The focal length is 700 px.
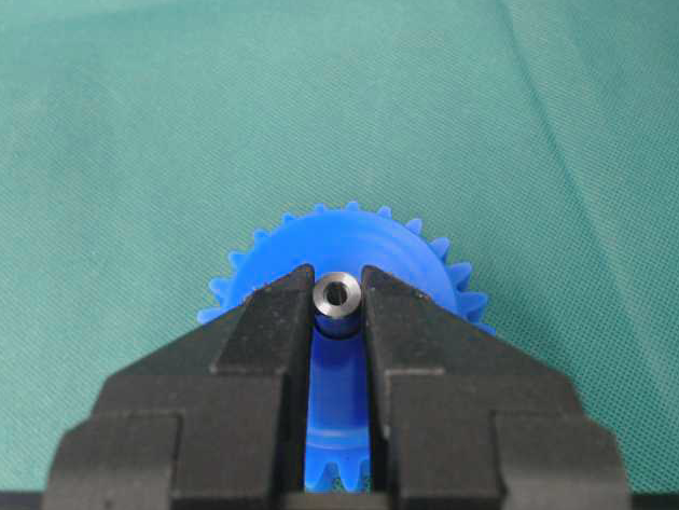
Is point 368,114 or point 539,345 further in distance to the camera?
point 368,114

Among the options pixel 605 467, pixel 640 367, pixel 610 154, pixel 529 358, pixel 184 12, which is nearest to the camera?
pixel 605 467

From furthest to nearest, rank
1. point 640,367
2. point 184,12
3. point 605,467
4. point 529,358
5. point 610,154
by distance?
point 184,12
point 610,154
point 640,367
point 529,358
point 605,467

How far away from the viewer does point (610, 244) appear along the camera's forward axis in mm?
222

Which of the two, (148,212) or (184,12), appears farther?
(184,12)

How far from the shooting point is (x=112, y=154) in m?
0.25

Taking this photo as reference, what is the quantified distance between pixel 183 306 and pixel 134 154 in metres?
0.06

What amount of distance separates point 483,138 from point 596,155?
3.8 centimetres

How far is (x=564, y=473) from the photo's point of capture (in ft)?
0.26

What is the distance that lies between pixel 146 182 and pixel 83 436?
17.3 centimetres

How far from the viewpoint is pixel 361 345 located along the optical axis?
159mm

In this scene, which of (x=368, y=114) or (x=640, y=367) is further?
(x=368, y=114)

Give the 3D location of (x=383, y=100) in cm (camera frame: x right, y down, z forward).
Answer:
(1.6, -5.5, 25.0)

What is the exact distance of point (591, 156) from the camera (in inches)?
9.28

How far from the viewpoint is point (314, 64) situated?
0.26 meters

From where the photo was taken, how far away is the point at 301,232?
0.599 ft

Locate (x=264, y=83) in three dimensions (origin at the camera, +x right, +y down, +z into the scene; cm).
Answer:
(-2.7, -6.3, 25.6)

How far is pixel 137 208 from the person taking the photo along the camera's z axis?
238mm

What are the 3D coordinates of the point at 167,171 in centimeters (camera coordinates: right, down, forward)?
(-6.0, -2.9, 24.3)

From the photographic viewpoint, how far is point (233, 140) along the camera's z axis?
0.25 metres

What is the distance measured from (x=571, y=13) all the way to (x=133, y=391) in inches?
9.15

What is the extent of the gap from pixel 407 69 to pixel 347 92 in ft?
0.08

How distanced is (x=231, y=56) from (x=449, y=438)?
0.694 feet
